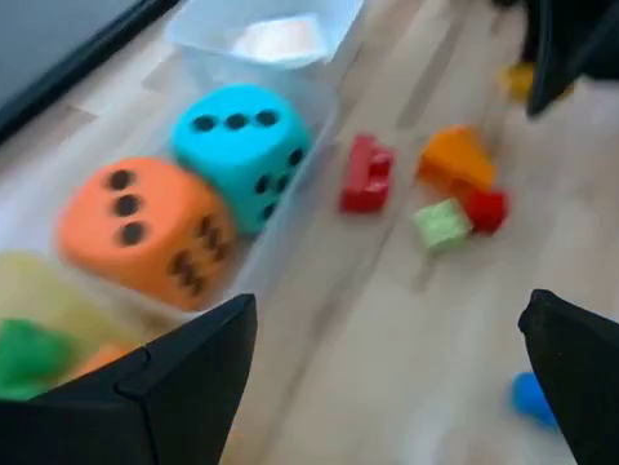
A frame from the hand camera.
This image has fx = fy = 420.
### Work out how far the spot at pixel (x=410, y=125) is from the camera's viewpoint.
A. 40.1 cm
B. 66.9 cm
A.

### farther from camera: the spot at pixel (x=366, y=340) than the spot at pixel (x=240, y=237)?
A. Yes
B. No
B.

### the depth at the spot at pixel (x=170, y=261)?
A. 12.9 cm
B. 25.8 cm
B.

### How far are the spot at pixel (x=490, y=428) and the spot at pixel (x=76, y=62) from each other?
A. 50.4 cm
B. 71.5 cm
A.

